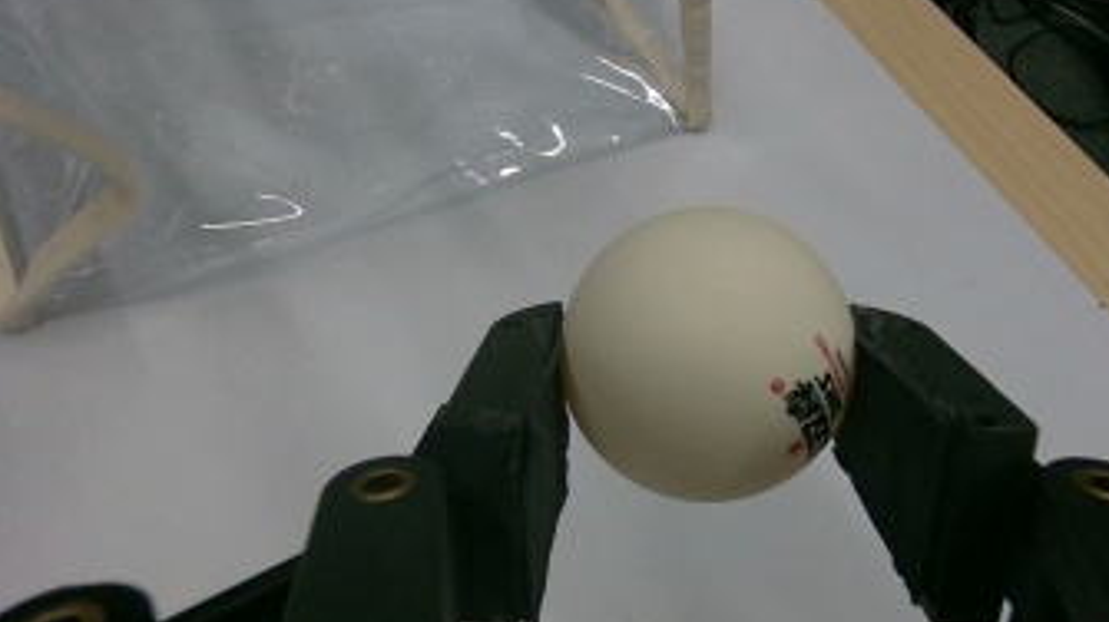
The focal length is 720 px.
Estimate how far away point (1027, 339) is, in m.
0.275
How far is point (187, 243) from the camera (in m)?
0.228
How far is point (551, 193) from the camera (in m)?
0.266
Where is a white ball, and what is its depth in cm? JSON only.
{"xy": [706, 352], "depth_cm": 7.8}
